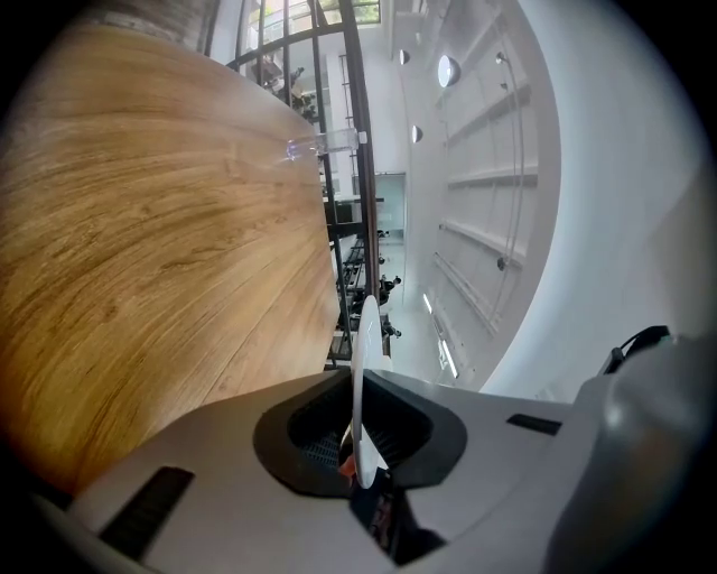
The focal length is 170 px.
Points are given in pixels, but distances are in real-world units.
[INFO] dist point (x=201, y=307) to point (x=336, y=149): 48 centimetres
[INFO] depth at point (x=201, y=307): 19 centimetres
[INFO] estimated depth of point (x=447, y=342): 416 centimetres
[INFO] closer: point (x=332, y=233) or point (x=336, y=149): point (x=336, y=149)
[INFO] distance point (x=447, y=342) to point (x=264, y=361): 488 centimetres
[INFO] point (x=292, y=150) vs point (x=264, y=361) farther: point (x=292, y=150)
